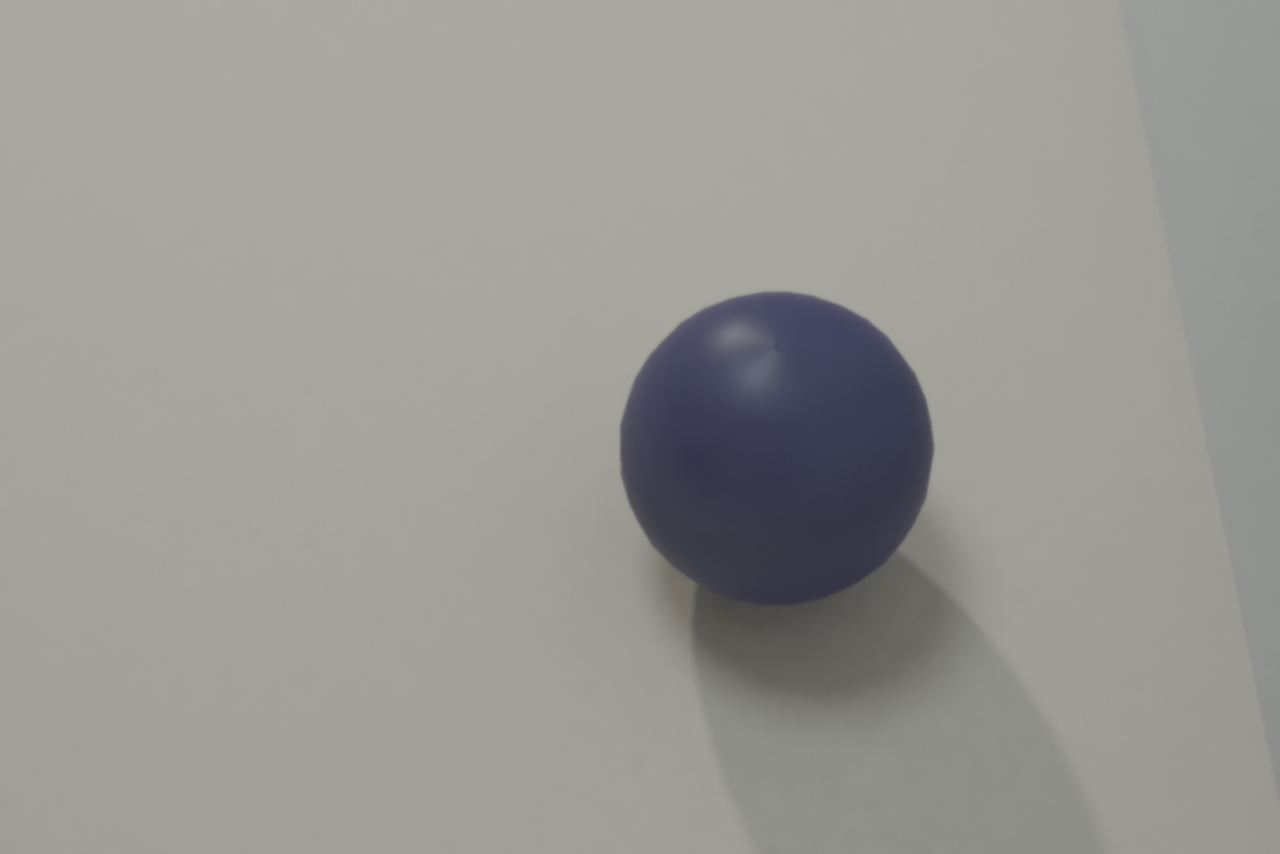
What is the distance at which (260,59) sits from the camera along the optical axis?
1.334 feet

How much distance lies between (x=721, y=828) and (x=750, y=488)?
5.1 centimetres

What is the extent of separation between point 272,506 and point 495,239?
0.224 feet

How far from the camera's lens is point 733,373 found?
29.6 centimetres

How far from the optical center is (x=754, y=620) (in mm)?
325

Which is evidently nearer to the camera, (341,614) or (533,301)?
(341,614)

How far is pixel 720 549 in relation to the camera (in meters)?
0.299

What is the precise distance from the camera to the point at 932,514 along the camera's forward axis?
0.337 meters

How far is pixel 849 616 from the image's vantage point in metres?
0.325

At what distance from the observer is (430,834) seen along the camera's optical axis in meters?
0.303

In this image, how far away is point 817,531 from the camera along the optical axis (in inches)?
11.64

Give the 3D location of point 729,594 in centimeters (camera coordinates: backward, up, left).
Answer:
(-30.9, -2.5, -1.3)

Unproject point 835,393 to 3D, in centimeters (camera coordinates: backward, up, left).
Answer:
(-29.5, 0.5, -2.8)

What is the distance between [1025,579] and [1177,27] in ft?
0.347

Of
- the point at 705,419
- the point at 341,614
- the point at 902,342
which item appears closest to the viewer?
the point at 705,419

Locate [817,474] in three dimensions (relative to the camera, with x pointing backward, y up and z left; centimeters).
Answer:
(-29.3, -0.7, -2.5)

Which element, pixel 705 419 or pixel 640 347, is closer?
pixel 705 419

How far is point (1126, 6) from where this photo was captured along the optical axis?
0.405m

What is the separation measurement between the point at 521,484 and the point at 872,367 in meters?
0.070

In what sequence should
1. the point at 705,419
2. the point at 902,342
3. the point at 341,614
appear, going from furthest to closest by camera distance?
the point at 902,342 > the point at 341,614 > the point at 705,419

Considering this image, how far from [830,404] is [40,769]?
0.129 metres

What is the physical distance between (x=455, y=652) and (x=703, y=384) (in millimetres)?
61

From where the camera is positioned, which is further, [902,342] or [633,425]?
[902,342]
